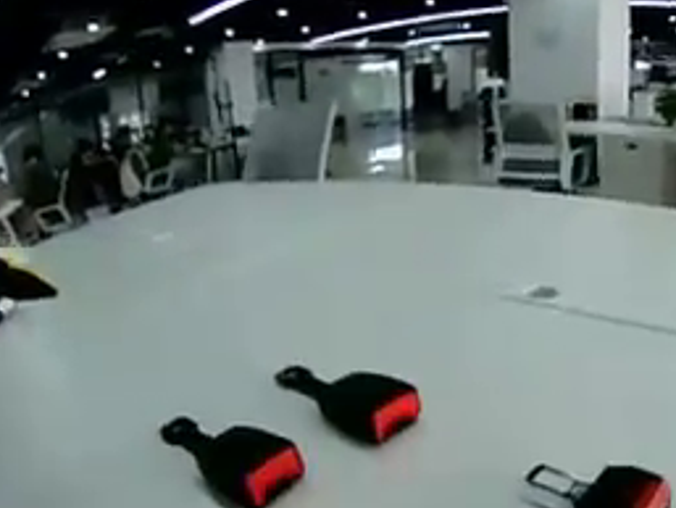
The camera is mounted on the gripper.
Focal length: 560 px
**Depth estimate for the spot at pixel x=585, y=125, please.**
The spot at pixel x=585, y=125 sits about 316 cm away.

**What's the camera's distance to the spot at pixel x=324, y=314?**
Roughly 63 cm.

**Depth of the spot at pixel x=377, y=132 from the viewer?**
That's 620 cm.

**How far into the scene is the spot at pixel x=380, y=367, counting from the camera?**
That's 49 cm.

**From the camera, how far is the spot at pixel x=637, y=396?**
I'd estimate 38 cm.

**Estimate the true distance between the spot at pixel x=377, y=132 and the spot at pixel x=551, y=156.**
~328 cm

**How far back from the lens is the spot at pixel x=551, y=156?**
The depth is 312 cm.

